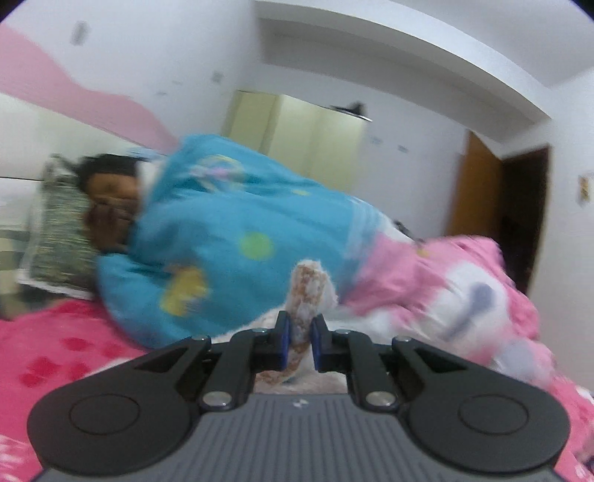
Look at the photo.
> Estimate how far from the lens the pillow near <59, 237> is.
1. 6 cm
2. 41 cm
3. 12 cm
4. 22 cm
2
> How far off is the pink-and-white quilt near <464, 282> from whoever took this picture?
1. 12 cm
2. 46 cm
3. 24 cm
2
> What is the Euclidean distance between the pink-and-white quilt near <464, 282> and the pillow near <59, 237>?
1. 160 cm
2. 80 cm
2
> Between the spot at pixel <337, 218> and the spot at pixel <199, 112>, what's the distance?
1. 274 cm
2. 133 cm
2
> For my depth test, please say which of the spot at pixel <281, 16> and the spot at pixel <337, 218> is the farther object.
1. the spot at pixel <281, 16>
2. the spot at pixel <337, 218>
1
